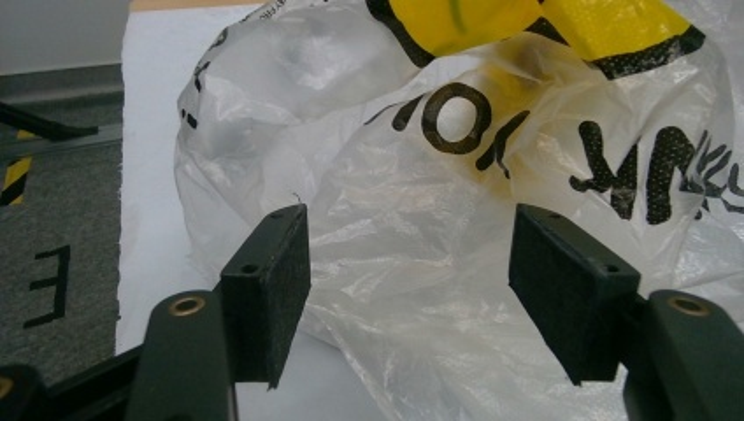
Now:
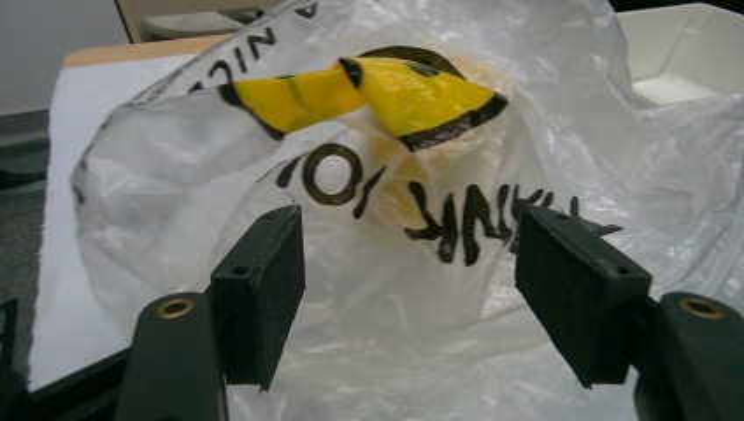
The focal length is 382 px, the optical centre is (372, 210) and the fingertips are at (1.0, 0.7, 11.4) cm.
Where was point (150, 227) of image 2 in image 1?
[259, 161]
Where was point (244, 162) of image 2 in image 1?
[369, 94]
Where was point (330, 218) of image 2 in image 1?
[450, 168]
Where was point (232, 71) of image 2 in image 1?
out of view
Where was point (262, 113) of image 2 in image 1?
[412, 29]
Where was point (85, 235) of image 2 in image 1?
[185, 167]
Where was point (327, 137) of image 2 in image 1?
[447, 79]
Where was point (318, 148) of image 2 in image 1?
[441, 88]
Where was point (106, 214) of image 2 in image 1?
[217, 142]
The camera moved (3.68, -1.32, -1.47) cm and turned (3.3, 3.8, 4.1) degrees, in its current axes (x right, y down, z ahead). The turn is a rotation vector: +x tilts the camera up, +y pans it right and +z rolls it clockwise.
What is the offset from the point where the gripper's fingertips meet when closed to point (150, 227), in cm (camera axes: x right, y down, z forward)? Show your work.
Match in image 1: (259, 161)
Lens distortion: small
Without the rotation = (259, 161) rotated by (-3.3, -3.8, -4.1) degrees = (229, 192)
Disparity in x = 229 - 150 = 79 px
Pixels from centre = 229 - 372 = -143 px
Depth = (focal length · move right - pixels from centre · move ahead) / disparity = (382 · 3.68 - (-143) · (-1.47)) / 79 = (1405.76 - 210.21) / 79 = 1195.55 / 79 = 15.1 cm
Right of the camera = (x - centre x) · depth / focal length = (150 - 372) · 15.1 / 382 = -8.8 cm
Down from the camera = (y - centre y) · depth / focal length = (227 - 210) · 15.1 / 382 = 0.7 cm
Offset = (right, down, depth) - fingertips = (-8.8, 0.7, 15.1) - (1.0, 0.7, 11.4) = (-9.8, 0.0, 3.7) cm
Would the fingertips close on that exact spot? no
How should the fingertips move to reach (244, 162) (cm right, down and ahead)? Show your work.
Match in image 1: (369, 94)
Lens distortion: small
Without the rotation = (369, 94) rotated by (-3.3, -3.8, -4.1) degrees = (336, 119)
Disparity in x = 336 - 244 = 92 px
Pixels from centre = 336 - 372 = -36 px
Depth = (focal length · move right - pixels from centre · move ahead) / disparity = (382 · 3.68 - (-36) · (-1.47)) / 92 = (1405.76 - 52.92) / 92 = 1352.84 / 92 = 14.7 cm
Right of the camera = (x - centre x) · depth / focal length = (244 - 372) · 14.7 / 382 = -4.9 cm
Down from the camera = (y - centre y) · depth / focal length = (162 - 210) · 14.7 / 382 = -1.8 cm
Offset = (right, down, depth) - fingertips = (-4.9, -1.8, 14.7) - (1.0, 0.7, 11.4) = (-5.9, -2.5, 3.3) cm
Would the fingertips close on that exact spot? no
